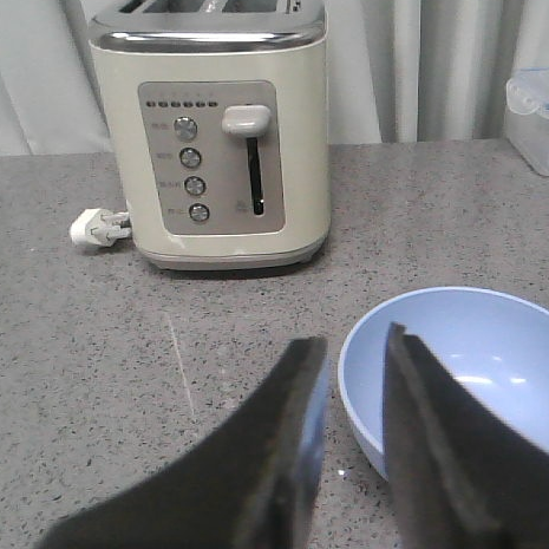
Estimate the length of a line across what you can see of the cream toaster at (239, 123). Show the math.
True span: about 13.9 cm
Endpoints: (109, 127), (325, 122)
Span in pixels = sqrt((325 - 109)^2 + (127 - 122)^2) = 216 px
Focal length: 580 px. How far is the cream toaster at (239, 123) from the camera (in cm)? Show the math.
Depth = focal length * true span / span in pixels = 580 * 13.9 / 216 = 37.3 cm
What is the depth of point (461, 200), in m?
0.55
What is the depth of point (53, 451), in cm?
31.2
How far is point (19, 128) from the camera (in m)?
0.62
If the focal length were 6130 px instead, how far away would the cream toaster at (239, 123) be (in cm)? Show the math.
Depth = focal length * true span / span in pixels = 6130 * 13.9 / 216 = 394.5 cm
